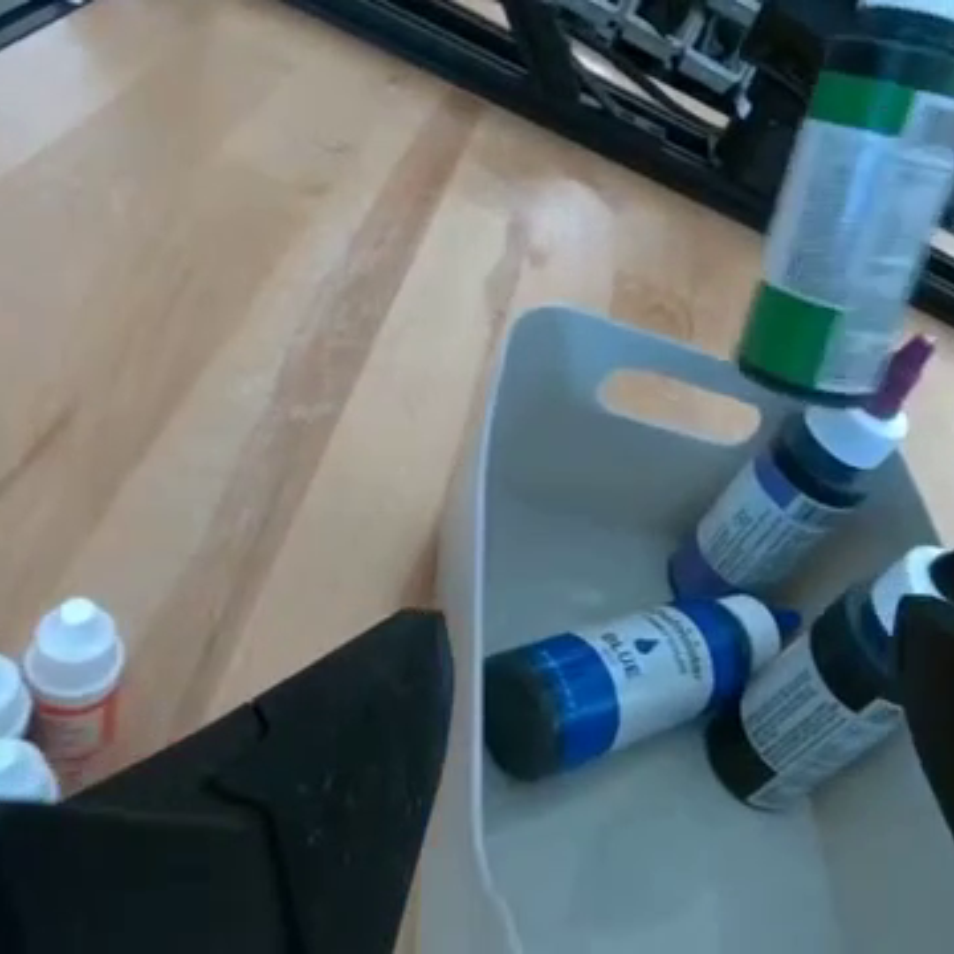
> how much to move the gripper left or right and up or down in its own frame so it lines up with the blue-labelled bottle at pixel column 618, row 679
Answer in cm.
left: 0.4 centimetres / down: 7.4 centimetres
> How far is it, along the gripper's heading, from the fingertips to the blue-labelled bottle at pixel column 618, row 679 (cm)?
~9.8 centimetres
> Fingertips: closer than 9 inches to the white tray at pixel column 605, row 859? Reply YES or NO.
YES
